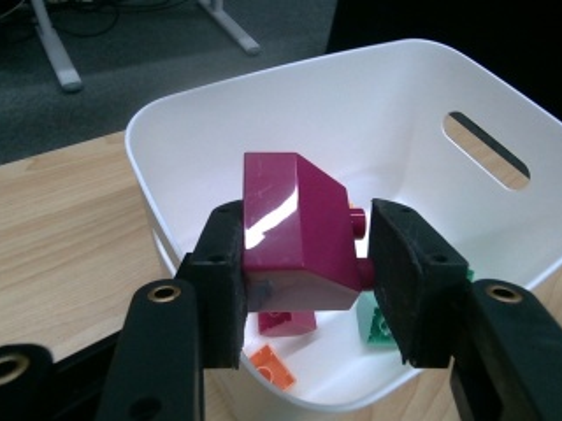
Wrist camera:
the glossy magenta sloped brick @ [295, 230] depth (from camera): 0.090m.
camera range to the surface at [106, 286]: 0.290m.
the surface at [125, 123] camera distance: 1.311m.
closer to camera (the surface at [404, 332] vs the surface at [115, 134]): The surface at [404, 332].
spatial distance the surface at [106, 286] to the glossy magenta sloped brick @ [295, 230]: 0.250m.
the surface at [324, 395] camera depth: 0.263m.
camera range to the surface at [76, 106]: 1.322m.
